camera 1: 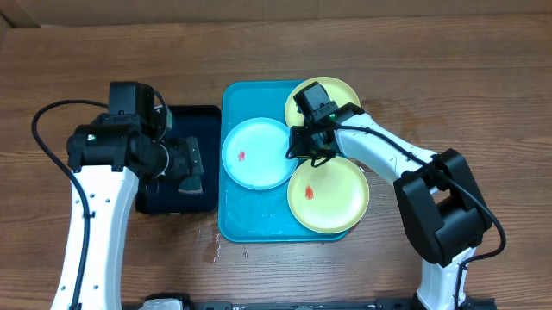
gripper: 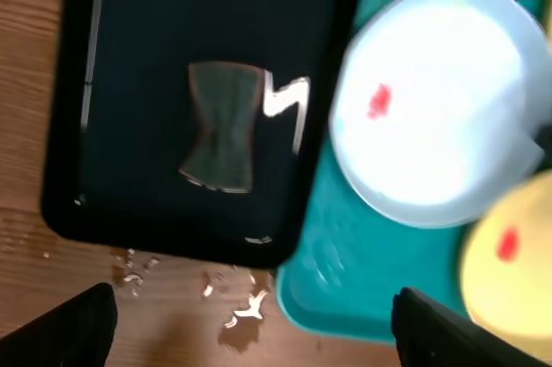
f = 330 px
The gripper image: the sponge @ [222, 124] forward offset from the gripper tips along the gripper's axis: 0.166 m.
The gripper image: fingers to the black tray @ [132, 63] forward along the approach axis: 0.190 m.
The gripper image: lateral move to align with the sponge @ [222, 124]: Left 0.024 m.
